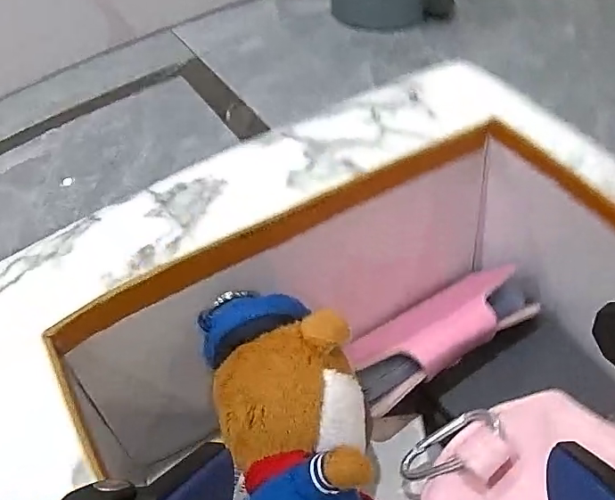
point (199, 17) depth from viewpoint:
5.2 ft
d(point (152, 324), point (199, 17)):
4.9 ft
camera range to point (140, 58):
4.8 ft
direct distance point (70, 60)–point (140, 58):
0.6 ft
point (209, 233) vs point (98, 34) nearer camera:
point (209, 233)
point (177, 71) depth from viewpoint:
4.6 ft
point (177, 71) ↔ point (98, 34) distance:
0.9 ft
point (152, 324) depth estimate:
0.8 ft
